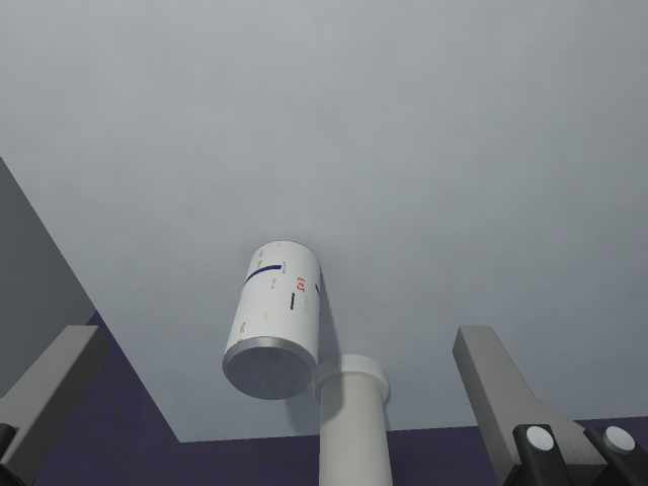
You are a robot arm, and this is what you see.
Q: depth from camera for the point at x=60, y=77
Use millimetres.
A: 265 millimetres
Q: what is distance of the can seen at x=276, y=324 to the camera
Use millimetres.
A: 251 millimetres
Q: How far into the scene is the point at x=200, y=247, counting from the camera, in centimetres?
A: 34.6 centimetres
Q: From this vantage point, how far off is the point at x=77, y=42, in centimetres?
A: 25.2 centimetres
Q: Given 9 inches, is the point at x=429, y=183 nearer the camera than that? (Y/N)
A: N
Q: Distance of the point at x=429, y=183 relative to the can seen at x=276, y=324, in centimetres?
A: 16.8 centimetres
